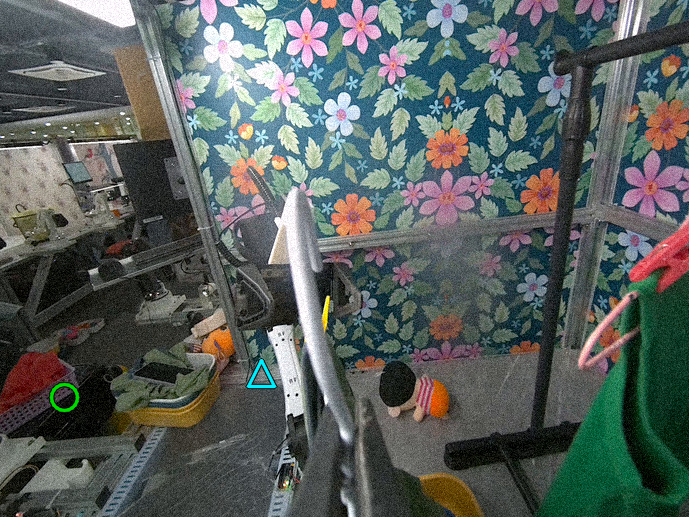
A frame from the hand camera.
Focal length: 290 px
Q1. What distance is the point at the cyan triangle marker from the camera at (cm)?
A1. 95.1 centimeters

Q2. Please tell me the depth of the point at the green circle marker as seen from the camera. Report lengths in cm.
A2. 119.6 centimeters

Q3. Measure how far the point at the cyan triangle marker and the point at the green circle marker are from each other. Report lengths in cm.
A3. 94.5 centimeters

